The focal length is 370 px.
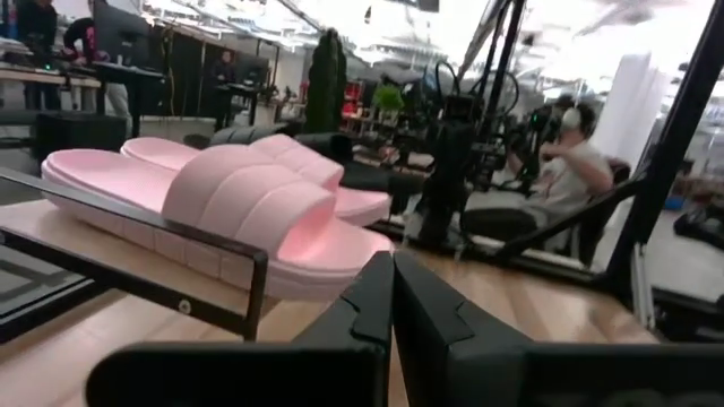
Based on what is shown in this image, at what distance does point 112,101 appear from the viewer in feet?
12.489

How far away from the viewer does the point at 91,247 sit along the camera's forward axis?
211mm

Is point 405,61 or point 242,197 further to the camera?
point 405,61

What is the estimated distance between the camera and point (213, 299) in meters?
0.189

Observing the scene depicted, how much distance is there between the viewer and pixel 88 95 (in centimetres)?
346.8

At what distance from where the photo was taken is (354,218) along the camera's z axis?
0.974ft

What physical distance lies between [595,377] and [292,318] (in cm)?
42.8

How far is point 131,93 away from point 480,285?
4540 millimetres

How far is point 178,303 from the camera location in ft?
0.634

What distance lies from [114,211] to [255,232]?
0.081m

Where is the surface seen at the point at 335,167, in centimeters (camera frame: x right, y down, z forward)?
(-2.7, -3.6, 33.8)

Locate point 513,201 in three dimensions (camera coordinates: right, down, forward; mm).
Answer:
(299, -10, 737)

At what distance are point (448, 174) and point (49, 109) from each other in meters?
3.924

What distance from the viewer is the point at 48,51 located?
3.319 meters

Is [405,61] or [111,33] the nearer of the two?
[111,33]

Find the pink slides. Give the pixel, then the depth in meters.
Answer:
(227, 204), 0.193 meters

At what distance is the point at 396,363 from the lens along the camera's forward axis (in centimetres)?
38.8

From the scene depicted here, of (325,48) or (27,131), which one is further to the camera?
(27,131)
